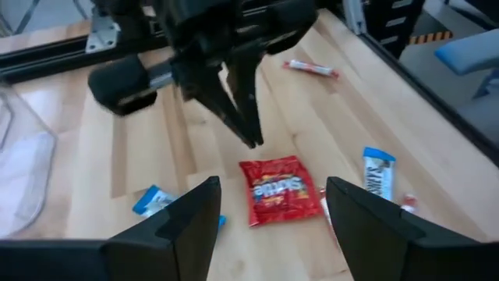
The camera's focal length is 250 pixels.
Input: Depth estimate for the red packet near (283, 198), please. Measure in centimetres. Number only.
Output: 25.4
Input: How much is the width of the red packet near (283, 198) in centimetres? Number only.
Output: 6.9
